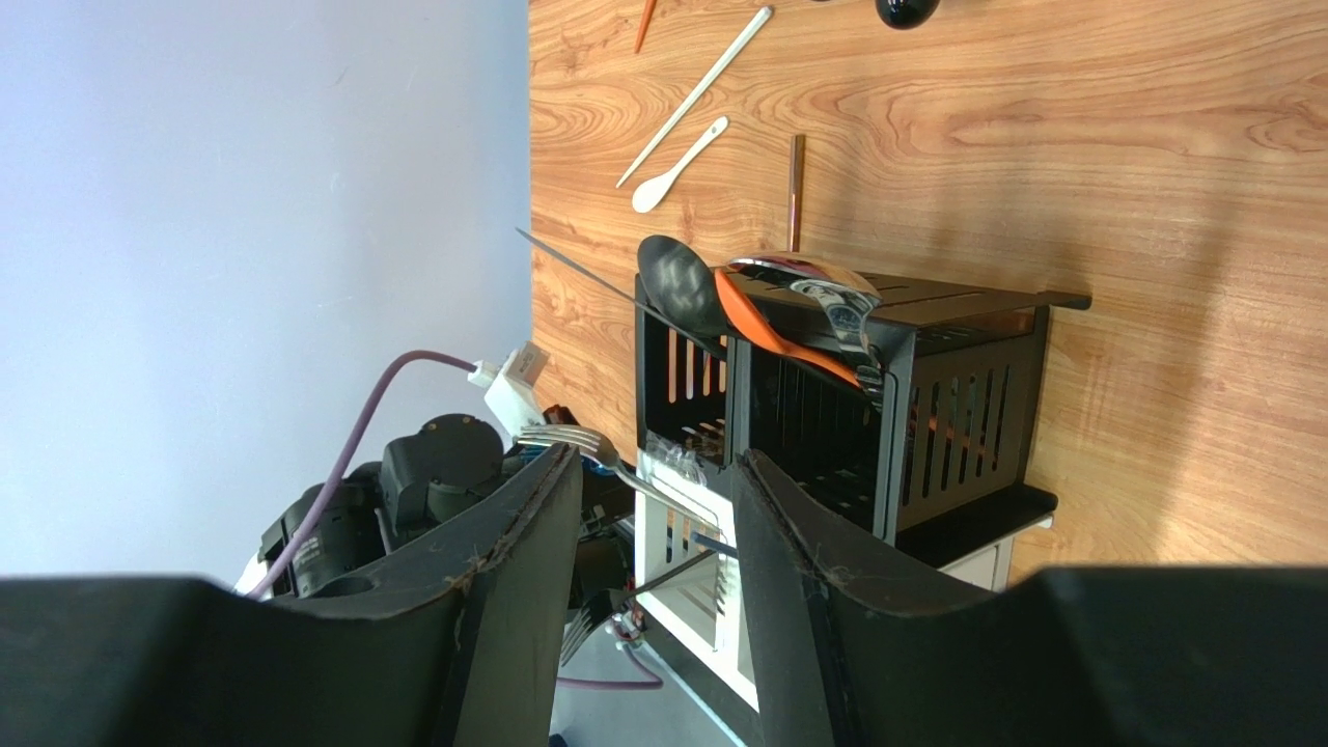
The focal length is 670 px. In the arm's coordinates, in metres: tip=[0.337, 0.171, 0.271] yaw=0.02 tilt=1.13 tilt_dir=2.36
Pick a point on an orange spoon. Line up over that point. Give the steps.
Orange spoon: pixel (749, 323)
Spot straight below the gripper: (1147, 347)
Offset right in the picture ≈ -0.082 m
Offset up in the picture ≈ 0.015 m
Picture right, in the arm's axes = (cos(yaw), sin(yaw)) = (cos(0.02), sin(0.02)) = (1.000, 0.020)
Picture up, in the arm's axes = (-sin(yaw), cos(yaw)) = (-0.020, 1.000)
Move = offset right · picture right + offset up · picture up = -0.082 · (1.000, 0.020) + 0.015 · (-0.020, 1.000) = (-0.082, 0.013) m
New position = tip + move = (0.337, 0.171) + (-0.082, 0.013) = (0.255, 0.184) m
Length of the move = √((-0.082)² + 0.013²) = 0.083 m
Already lined up (within 0.02 m)? 0.083 ≥ 0.02, so no
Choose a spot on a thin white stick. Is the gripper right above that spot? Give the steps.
Thin white stick: pixel (708, 79)
Spot straight below the gripper: (1147, 347)
Offset right in the picture ≈ -0.304 m
Offset up in the picture ≈ 0.172 m
Picture right, in the arm's axes = (cos(yaw), sin(yaw)) = (cos(0.02), sin(0.02)) = (1.000, 0.020)
Picture up, in the arm's axes = (-sin(yaw), cos(yaw)) = (-0.020, 1.000)
Move = offset right · picture right + offset up · picture up = -0.304 · (1.000, 0.020) + 0.172 · (-0.020, 1.000) = (-0.307, 0.166) m
New position = tip + move = (0.337, 0.171) + (-0.307, 0.166) = (0.030, 0.337) m
Length of the move = √((-0.307)² + 0.166²) = 0.349 m
Lined up (within 0.02 m)? 0.349 ≥ 0.02, so no
